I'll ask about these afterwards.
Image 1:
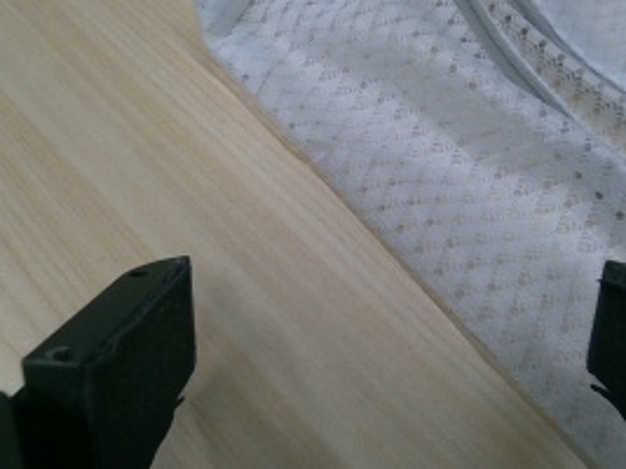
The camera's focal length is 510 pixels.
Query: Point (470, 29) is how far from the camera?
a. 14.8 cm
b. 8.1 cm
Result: a
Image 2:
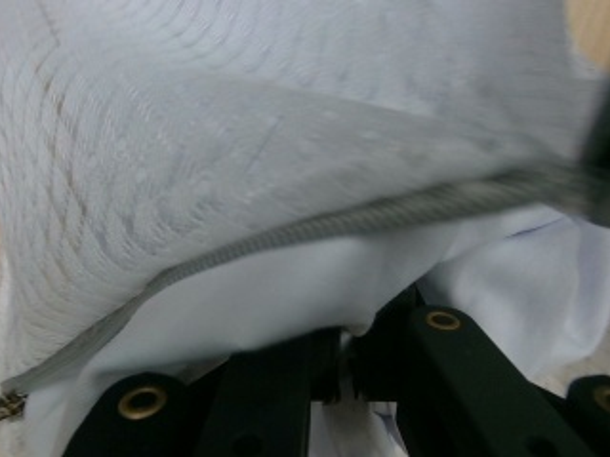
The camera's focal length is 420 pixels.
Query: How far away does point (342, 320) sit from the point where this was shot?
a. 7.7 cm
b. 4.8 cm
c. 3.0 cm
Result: a
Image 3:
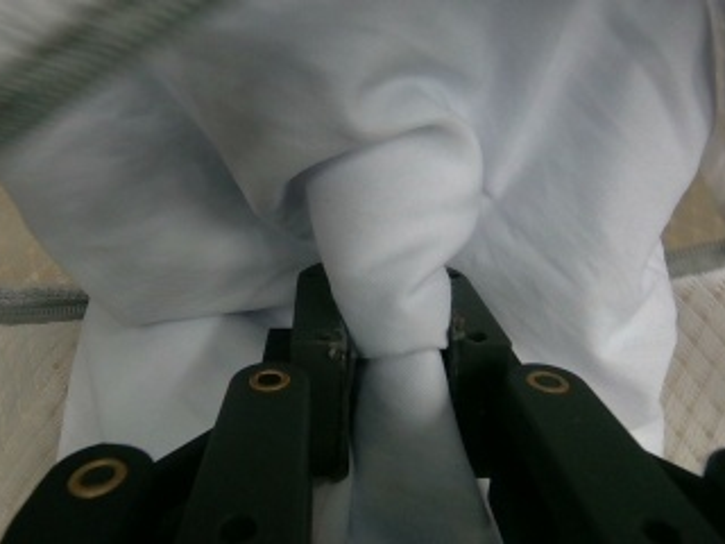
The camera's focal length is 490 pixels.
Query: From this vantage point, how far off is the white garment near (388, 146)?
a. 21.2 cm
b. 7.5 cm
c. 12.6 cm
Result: b
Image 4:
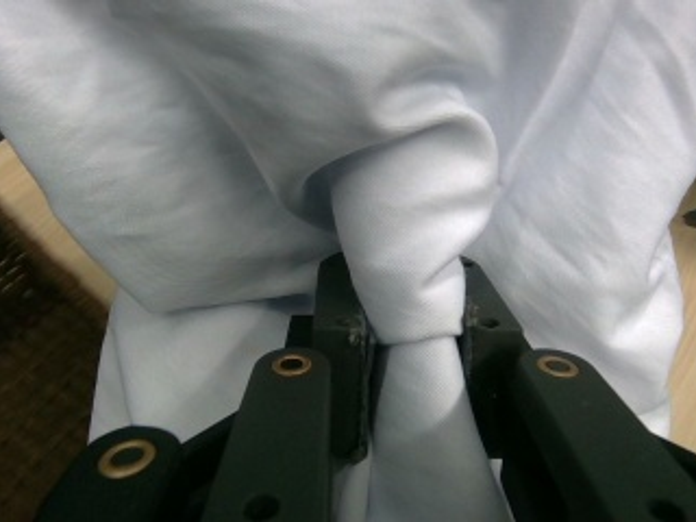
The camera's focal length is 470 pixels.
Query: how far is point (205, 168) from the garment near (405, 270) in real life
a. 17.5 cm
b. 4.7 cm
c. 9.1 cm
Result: b
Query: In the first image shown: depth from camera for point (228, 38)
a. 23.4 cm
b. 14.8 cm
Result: b
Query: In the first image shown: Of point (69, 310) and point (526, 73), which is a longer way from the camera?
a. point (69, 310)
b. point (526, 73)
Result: b
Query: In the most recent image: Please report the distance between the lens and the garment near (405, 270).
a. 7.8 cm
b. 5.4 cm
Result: a
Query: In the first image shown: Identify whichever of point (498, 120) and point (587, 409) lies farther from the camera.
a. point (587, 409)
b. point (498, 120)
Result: b
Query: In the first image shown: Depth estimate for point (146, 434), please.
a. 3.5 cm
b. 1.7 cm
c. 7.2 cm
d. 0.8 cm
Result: c
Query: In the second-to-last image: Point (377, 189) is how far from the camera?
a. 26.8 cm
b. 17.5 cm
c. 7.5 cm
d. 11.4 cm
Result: c
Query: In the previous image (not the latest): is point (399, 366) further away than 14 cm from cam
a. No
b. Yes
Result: a
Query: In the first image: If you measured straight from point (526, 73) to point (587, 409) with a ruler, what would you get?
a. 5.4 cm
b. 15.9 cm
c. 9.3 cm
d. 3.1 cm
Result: c
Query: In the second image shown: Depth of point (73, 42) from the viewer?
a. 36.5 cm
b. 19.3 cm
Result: b
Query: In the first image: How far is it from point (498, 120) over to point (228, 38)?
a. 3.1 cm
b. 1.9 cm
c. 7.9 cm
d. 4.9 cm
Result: c
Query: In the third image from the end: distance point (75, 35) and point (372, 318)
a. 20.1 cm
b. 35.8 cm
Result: a
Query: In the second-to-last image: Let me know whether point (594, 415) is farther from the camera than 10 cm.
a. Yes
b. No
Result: b
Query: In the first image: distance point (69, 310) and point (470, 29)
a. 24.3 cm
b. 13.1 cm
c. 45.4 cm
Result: b
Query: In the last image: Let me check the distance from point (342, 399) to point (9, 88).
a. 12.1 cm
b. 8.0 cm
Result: b
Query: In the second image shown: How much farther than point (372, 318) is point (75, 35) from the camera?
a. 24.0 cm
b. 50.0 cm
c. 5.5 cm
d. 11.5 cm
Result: d
